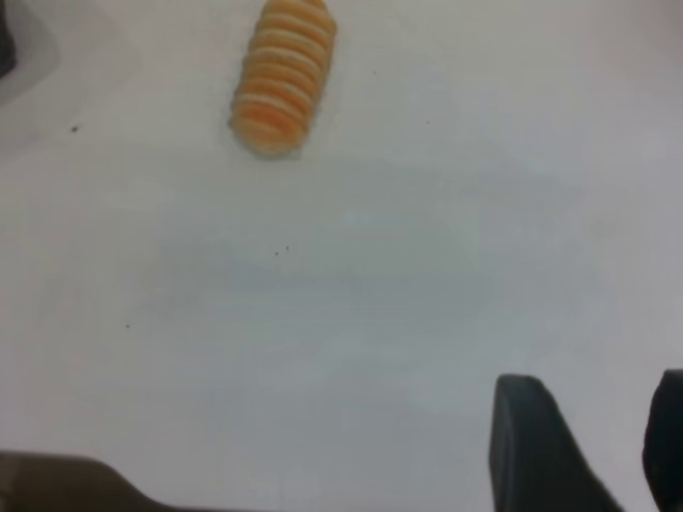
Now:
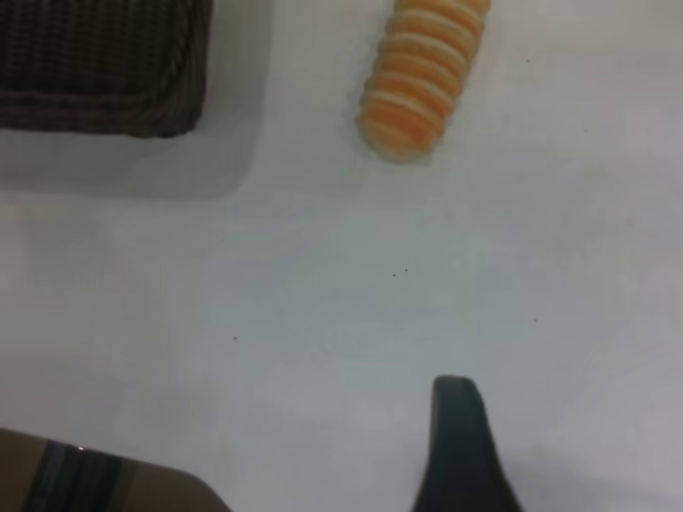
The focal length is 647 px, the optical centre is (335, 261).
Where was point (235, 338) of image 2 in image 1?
[127, 325]
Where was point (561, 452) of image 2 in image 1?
[438, 388]
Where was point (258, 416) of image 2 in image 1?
[155, 394]
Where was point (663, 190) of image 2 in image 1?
[495, 166]
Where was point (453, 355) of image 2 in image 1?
[335, 317]
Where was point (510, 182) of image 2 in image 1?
[370, 169]
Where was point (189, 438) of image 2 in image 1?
[85, 424]
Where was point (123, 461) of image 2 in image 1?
[17, 454]
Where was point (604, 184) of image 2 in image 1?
[448, 164]
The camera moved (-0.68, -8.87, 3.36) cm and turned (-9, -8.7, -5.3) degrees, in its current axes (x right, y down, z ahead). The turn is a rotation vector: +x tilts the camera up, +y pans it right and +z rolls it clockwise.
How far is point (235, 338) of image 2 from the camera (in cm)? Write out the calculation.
In image 1: (127, 325)
Lens distortion: small
Corrected for the turn = (127, 325) rotated by (9, 8.7, 5.3) degrees = (231, 208)
Shift in y = 208 - 338 = -130 px
Pixels from centre = 208 - 261 = -53 px
Depth = (focal length * move down - pixels from centre * move ahead) / shift = (647 * (-8.87) - (-53) * 3.36) / (-130) = (-5738.89 - (-178.08)) / (-130) = -5560.81 / (-130) = 42.8 cm
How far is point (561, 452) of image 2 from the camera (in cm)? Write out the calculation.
In image 1: (438, 388)
Lens distortion: small
Corrected for the turn = (438, 388) rotated by (9, 8.7, 5.3) degrees = (531, 301)
Shift in y = 301 - 452 = -151 px
Pixels from centre = 301 - 261 = 40 px
Depth = (focal length * move down - pixels from centre * move ahead) / shift = (647 * (-8.87) - 40 * 3.36) / (-151) = (-5738.89 - 134.4) / (-151) = -5873.29 / (-151) = 38.9 cm
